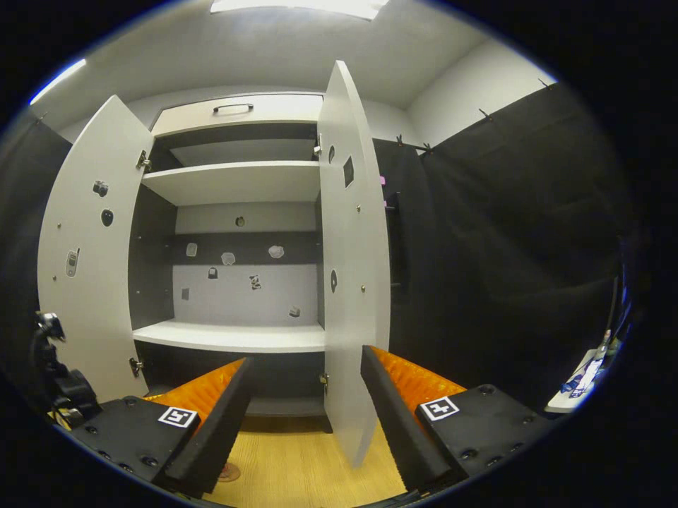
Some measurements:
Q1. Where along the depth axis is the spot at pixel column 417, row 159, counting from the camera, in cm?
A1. 133.4 cm.

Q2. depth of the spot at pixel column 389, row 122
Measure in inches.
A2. 77.5 in.

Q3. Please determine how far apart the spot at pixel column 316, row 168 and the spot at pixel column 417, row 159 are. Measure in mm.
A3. 1113 mm.

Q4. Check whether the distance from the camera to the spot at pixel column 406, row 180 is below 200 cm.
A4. Yes.

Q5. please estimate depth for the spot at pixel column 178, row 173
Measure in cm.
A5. 41.9 cm.

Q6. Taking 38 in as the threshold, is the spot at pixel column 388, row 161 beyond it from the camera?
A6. Yes.

